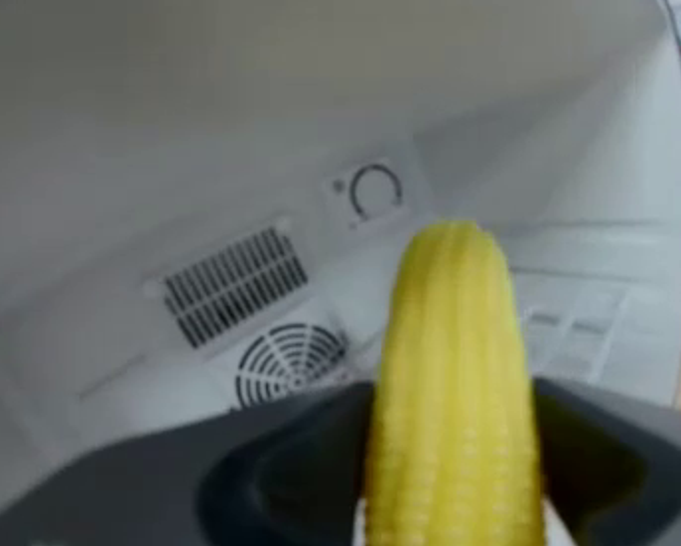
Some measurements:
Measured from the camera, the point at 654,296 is 12 cm away.
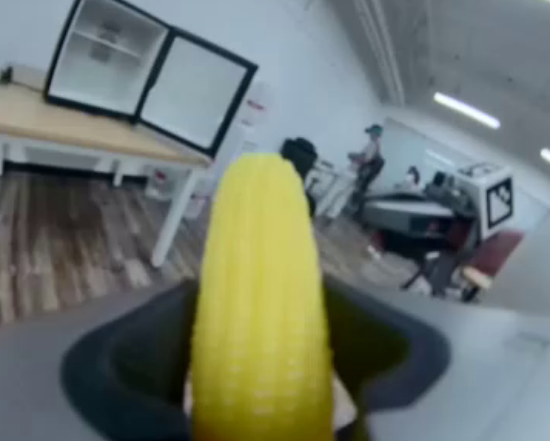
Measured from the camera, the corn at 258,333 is 8 cm away.
